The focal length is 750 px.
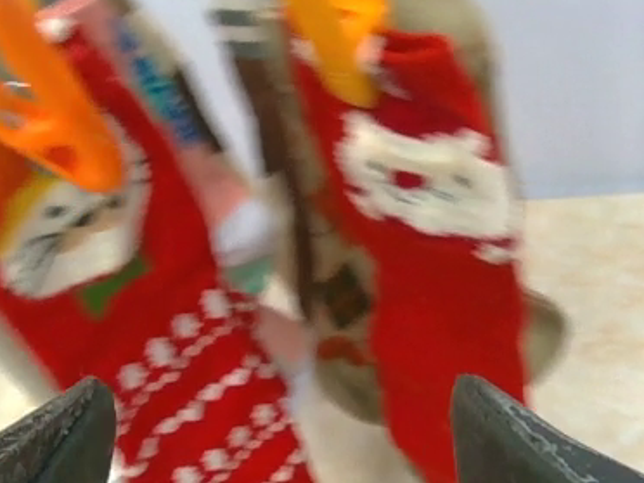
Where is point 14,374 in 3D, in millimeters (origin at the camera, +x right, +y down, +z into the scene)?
(-210, 91, 500)

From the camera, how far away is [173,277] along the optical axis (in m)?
0.336

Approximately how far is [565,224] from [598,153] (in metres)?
0.073

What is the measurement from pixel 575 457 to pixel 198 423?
292 millimetres

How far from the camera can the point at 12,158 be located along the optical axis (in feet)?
0.923

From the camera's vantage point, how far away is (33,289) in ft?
1.000

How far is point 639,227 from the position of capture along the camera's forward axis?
67.6 centimetres

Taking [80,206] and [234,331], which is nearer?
[80,206]

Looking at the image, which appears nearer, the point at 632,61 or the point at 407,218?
the point at 407,218

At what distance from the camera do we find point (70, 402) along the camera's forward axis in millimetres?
122

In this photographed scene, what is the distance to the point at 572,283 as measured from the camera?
650 mm

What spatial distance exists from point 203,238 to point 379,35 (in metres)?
0.130

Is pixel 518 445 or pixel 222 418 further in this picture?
pixel 222 418

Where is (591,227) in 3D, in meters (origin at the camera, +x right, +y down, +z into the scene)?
(0.244, -0.012, 0.688)

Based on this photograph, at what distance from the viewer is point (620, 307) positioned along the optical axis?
623 millimetres

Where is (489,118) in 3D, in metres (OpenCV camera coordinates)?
(0.055, -0.041, 0.253)

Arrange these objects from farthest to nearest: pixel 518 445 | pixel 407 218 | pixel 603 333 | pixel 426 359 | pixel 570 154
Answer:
pixel 570 154
pixel 603 333
pixel 426 359
pixel 407 218
pixel 518 445

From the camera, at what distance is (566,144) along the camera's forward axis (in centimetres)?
70.3

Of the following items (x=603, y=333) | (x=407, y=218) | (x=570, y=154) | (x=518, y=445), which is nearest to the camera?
(x=518, y=445)

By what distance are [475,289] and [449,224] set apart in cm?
3.4

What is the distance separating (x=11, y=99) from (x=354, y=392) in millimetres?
273

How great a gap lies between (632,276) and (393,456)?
0.259 meters

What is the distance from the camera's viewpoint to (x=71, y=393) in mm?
127
